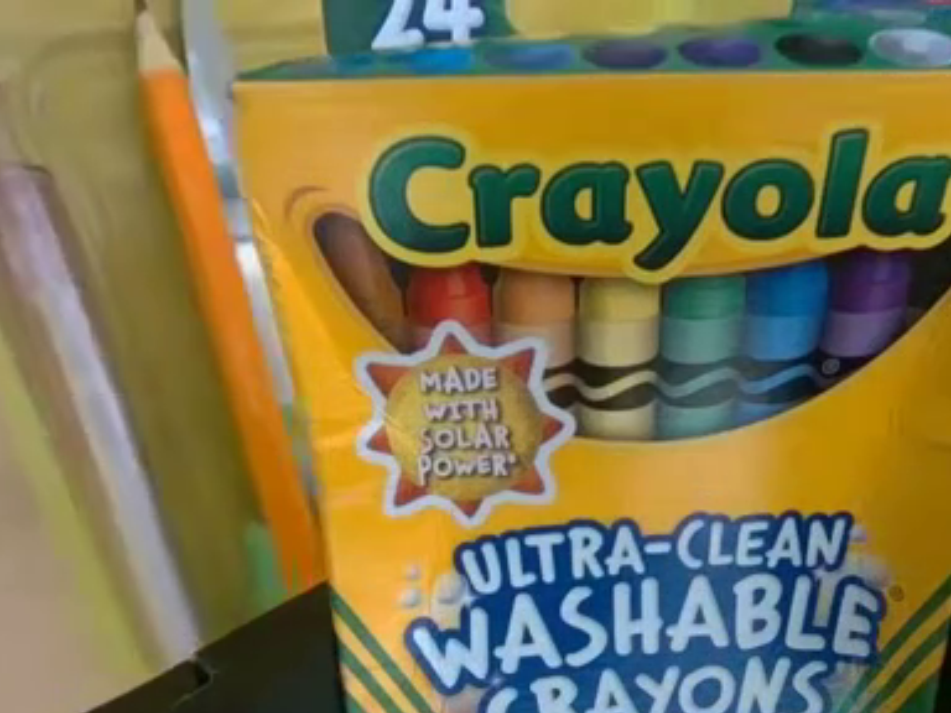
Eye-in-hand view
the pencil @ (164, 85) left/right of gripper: left
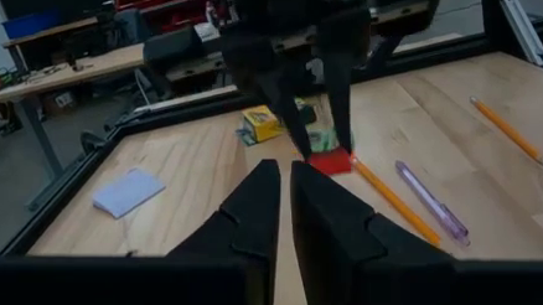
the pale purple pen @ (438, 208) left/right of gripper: right
